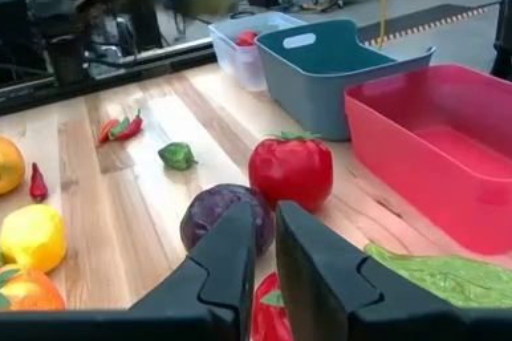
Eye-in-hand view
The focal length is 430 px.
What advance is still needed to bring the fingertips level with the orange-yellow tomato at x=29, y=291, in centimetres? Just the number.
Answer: 10.4
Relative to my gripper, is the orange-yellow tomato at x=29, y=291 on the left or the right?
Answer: left
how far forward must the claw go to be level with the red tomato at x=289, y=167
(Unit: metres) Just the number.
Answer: 0.202
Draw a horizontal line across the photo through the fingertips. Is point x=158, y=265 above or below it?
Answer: below
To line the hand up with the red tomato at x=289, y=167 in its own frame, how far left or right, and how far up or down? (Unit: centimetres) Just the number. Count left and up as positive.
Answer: (-3.8, -7.2)
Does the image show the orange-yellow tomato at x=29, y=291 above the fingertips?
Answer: no
